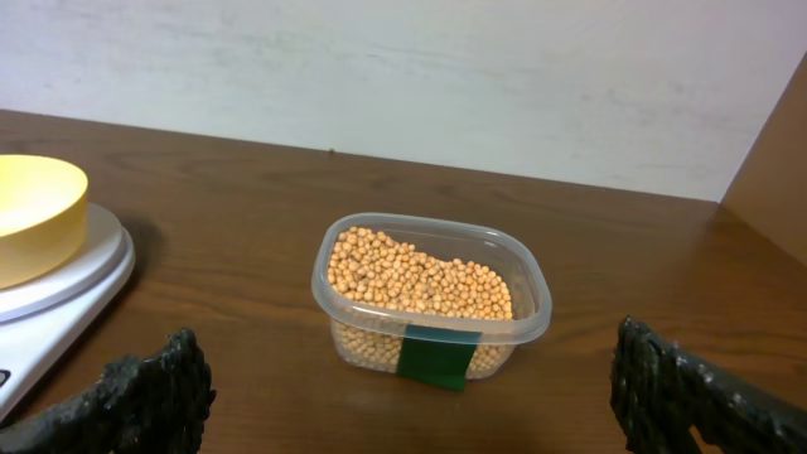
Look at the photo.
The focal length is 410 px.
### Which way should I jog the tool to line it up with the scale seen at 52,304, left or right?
Should be left.

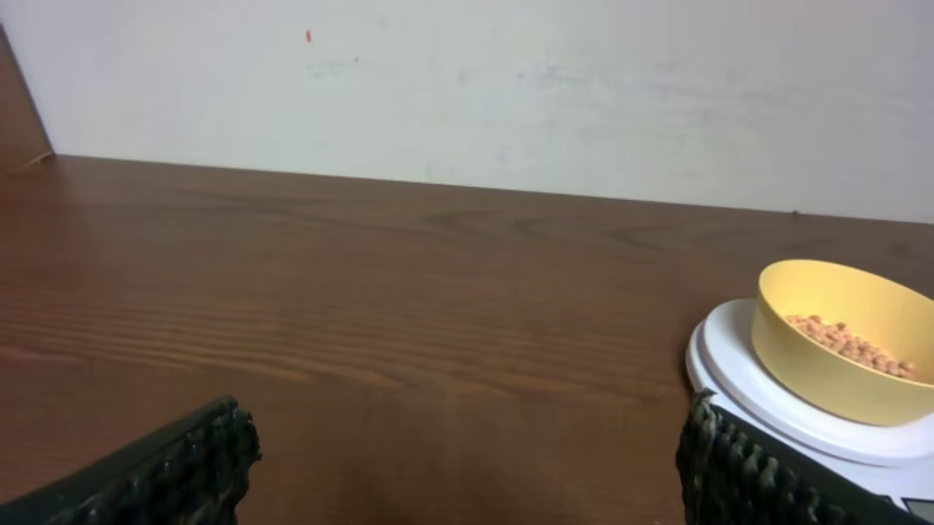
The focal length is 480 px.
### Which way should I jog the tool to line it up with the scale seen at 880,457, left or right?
Should be right.

